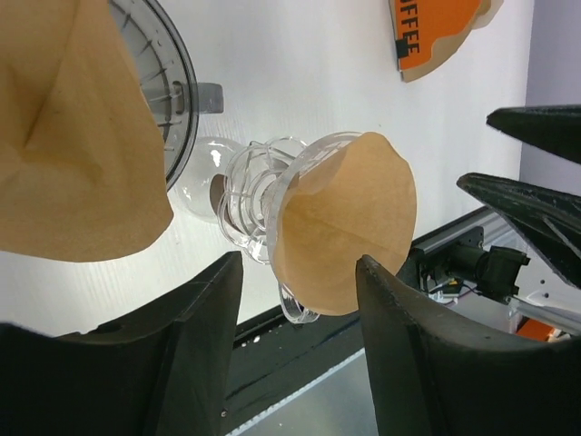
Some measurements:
The real-world distance between the surface at (x=470, y=151) and the surface at (x=254, y=317) is approximately 48.6 cm.
From where the picture was taken, the surface at (x=467, y=31) is about 44.6 cm away.
From where the picture was taken, the surface at (x=331, y=248) is about 19.9 cm away.
The camera is separated from the surface at (x=35, y=64) by 14.0 cm.
In this image, the depth of the surface at (x=41, y=115) is roughly 15.7 cm.
The camera is separated from the surface at (x=147, y=289) by 36.5 cm.
The surface at (x=470, y=151) has a depth from the camera of 64.2 cm.
In this image, the depth of the surface at (x=254, y=317) is roughly 45.1 cm.
